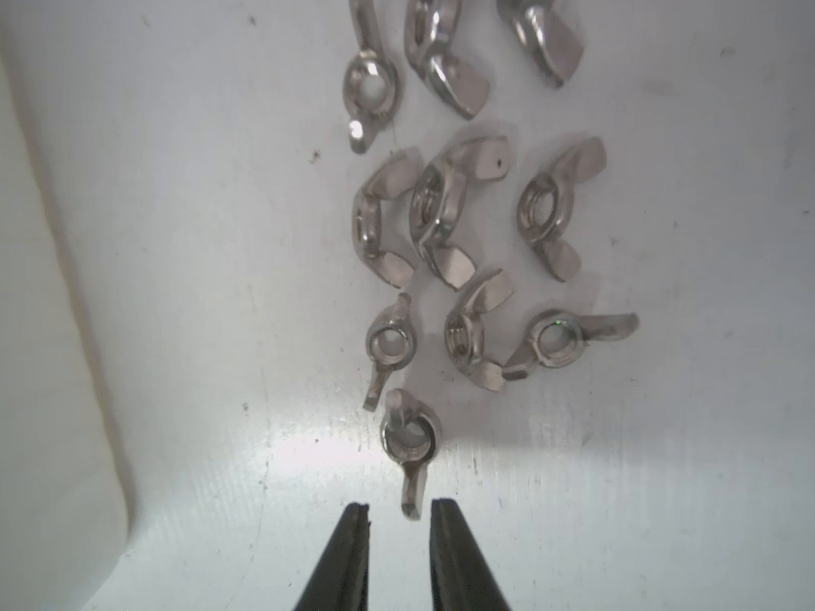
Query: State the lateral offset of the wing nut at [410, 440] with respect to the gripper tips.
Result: 10 millimetres to the right
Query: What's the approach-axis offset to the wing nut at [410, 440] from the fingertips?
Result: 21 millimetres
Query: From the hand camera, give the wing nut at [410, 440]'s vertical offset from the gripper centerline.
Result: 3 millimetres up
